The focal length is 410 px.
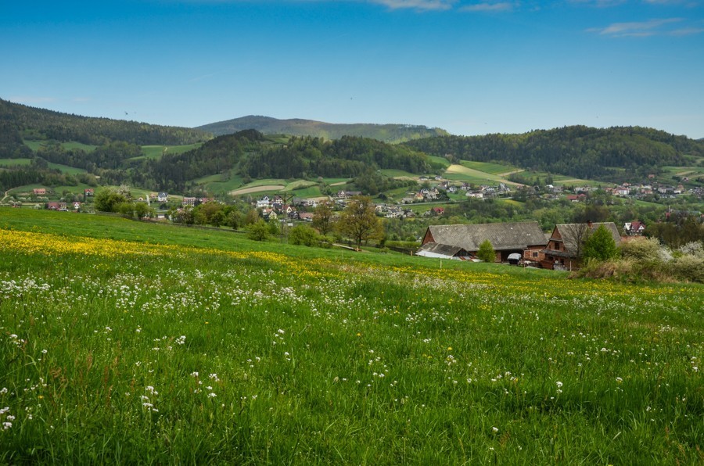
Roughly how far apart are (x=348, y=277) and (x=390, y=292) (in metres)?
4.32

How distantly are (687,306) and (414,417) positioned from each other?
17.2 meters

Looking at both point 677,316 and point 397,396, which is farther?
point 677,316

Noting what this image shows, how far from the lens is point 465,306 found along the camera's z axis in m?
11.1

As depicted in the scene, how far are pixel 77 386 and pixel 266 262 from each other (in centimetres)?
1826

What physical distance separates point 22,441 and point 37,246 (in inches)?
763

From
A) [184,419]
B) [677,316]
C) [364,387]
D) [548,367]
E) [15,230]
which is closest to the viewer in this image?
[184,419]

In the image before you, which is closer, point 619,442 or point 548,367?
point 619,442

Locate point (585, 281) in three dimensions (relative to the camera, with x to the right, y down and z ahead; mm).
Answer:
(17106, 3582, 30109)

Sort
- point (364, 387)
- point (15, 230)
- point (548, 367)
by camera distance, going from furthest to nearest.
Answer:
point (15, 230)
point (548, 367)
point (364, 387)

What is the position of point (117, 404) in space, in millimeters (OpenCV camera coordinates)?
(-2086, 1529, 3660)

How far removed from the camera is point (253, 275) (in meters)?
14.6

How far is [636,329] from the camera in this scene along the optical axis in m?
9.46

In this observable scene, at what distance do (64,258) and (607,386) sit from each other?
54.4 ft

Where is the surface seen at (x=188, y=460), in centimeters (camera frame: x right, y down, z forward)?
(-122, 169, 305)

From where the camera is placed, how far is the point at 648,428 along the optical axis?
13.7 feet

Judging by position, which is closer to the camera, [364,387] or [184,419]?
[184,419]

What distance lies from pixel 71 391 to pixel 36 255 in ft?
46.7

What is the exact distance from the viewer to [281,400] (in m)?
4.25

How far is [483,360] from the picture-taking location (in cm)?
642

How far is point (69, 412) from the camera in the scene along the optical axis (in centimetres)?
328

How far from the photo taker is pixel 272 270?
17656 millimetres

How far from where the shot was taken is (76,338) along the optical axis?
5441 mm
